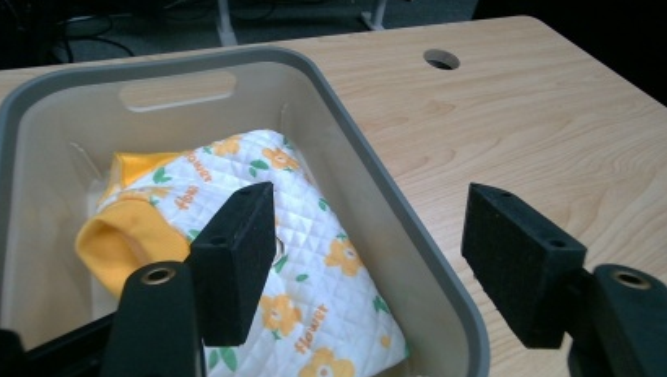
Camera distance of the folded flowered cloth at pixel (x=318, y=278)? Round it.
roughly 22 centimeters
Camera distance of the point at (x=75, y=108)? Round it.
roughly 24 centimeters
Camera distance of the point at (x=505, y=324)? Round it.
roughly 25 centimeters
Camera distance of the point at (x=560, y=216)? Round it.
roughly 32 centimeters
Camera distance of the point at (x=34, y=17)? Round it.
roughly 126 centimeters
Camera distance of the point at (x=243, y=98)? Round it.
roughly 29 centimeters
